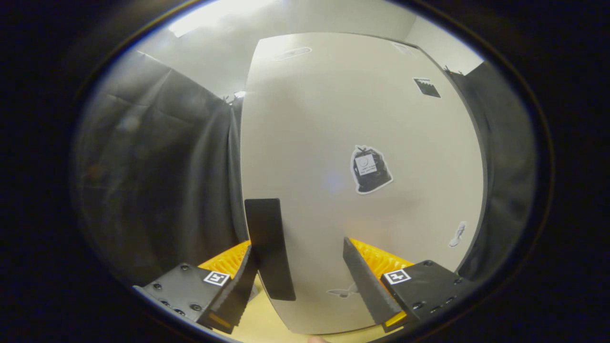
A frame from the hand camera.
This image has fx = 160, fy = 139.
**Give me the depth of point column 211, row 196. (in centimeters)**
71.0

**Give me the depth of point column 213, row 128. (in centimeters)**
76.4

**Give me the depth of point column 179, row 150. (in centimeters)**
53.9

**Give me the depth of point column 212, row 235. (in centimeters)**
65.4

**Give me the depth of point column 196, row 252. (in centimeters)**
52.6

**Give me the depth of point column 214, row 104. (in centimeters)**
75.9

